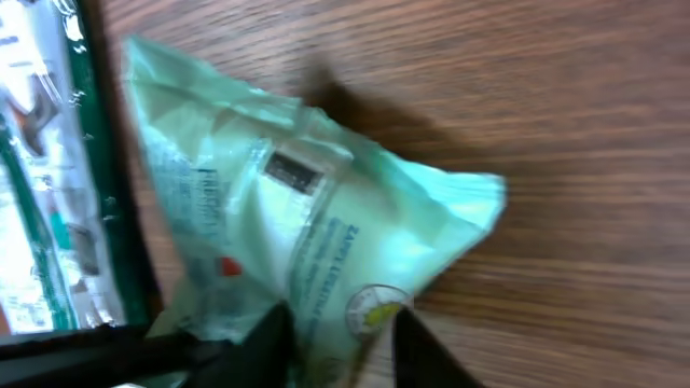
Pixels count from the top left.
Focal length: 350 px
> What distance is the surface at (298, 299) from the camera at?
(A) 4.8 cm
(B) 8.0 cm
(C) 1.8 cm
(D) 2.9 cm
(B)
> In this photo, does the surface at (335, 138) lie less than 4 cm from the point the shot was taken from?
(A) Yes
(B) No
(B)
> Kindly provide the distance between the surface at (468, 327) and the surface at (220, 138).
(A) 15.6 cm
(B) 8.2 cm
(B)
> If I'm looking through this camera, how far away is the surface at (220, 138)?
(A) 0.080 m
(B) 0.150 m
(A)
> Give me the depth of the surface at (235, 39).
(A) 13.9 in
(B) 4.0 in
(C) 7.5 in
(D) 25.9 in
(B)
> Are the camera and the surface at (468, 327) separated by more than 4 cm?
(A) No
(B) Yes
(B)
